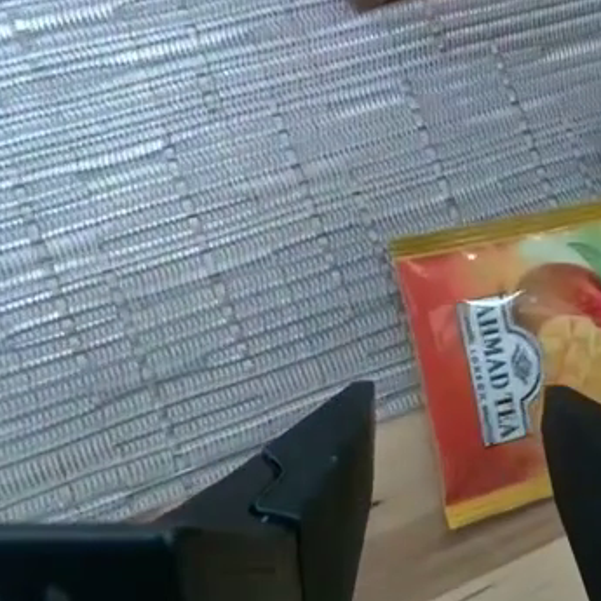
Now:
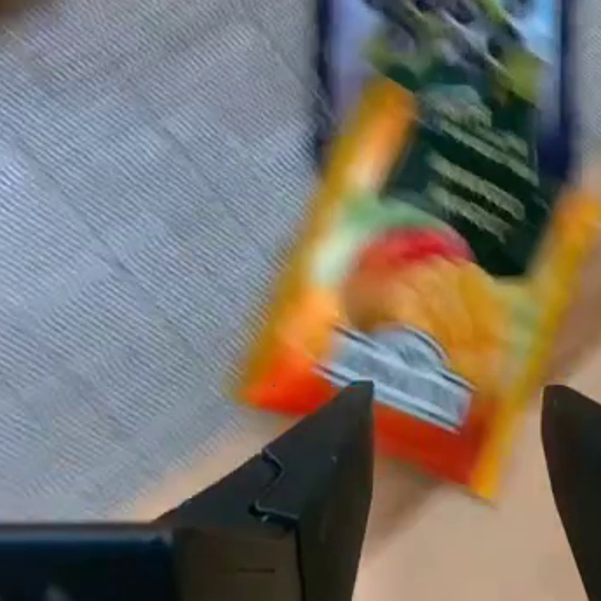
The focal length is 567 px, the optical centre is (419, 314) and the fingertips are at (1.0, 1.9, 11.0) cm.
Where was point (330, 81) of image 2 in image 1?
out of view
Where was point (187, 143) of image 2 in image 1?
[529, 114]
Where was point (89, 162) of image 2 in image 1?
[453, 105]
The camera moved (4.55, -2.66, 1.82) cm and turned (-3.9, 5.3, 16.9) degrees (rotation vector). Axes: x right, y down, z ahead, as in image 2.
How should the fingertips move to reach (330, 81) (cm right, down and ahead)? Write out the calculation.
Same point in image 1: out of view, so can't triangulate
Estimated depth ≈ 12.5 cm
Right of the camera = (x − centre x) × depth ÷ focal length = (330 − 419) × 12.5 ÷ 567 = -2.0 cm
Down from the camera = (y − centre y) × depth ÷ focal length = (81 − 314) × 12.5 ÷ 567 = -5.1 cm
From the fingertips = (right, down, depth) − fingertips = (-2.0, -5.1, 12.5) − (1.0, 1.9, 11.0) = (-3.0, -7.0, 1.5) cm
Between the fingers? no
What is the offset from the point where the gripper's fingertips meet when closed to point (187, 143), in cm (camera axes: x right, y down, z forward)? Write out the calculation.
Same point in image 1: (529, 114)
Lens distortion: small
With the camera's turn undone = (529, 114) rotated by (3.9, -5.3, -16.9) degrees = (409, 56)
Shift in x = 409 − 187 = 222 px
Pixels from centre = 409 − 419 = -10 px
Depth = (focal length × move right − pixels from centre × move ahead) ÷ shift = (567 × 4.55 − (-10) × 1.82) ÷ 222 = (2579.85 − (-18.2)) ÷ 222 = 2598.05 ÷ 222 = 11.7 cm
Right of the camera = (x − centre x) × depth ÷ focal length = (187 − 419) × 11.7 ÷ 567 = -4.8 cm
Down from the camera = (y − centre y) × depth ÷ focal length = (143 − 314) × 11.7 ÷ 567 = -3.5 cm
From the fingertips = (right, down, depth) − fingertips = (-4.8, -3.5, 11.7) − (1.0, 1.9, 11.0) = (-5.8, -5.4, 0.7) cm
Between the fingers? no
